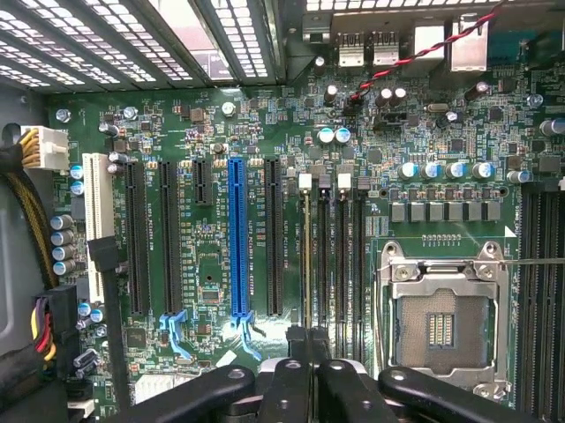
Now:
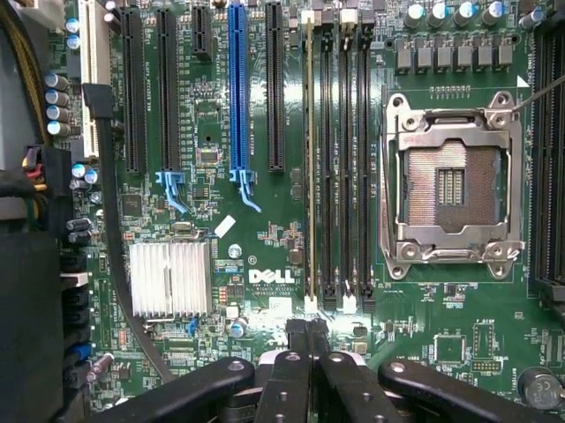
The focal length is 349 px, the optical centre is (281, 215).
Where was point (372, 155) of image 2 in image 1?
[367, 298]
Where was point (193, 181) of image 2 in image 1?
[195, 317]
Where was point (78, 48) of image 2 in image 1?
[82, 194]
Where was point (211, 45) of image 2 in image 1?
[211, 190]
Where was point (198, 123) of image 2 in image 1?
[199, 263]
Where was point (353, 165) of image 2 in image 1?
[348, 307]
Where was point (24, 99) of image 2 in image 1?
[30, 242]
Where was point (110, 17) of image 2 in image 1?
[114, 168]
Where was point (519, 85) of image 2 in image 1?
[507, 235]
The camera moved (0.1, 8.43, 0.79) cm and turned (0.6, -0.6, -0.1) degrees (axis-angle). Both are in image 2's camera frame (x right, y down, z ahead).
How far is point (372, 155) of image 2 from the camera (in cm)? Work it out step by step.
In image 1: (367, 298)
Lens distortion: small
Corrected for the turn = (367, 298) rotated by (-0.6, 0.6, 0.1) degrees = (371, 302)
Parallax in y = 302 − 155 = 147 px
Pixels from centre = 302 − 215 = 87 px
Depth = (focal length × move down − pixels from centre × move ahead) ÷ parallax = (349 × 8.43 − 87 × 0.79) ÷ 147 = (2942.07 − 68.73) ÷ 147 = 2873.34 ÷ 147 = 19.5 cm
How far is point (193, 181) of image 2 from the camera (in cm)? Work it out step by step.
In image 1: (195, 317)
Lens distortion: small
Corrected for the turn = (195, 317) rotated by (-0.6, 0.6, 0.1) degrees = (198, 321)
Parallax in y = 321 − 181 = 140 px
Pixels from centre = 321 − 215 = 106 px
Depth = (focal length × move down − pixels from centre × move ahead) ÷ parallax = (349 × 8.43 − 106 × 0.79) ÷ 140 = (2942.07 − 83.74) ÷ 140 = 2858.33 ÷ 140 = 20.4 cm
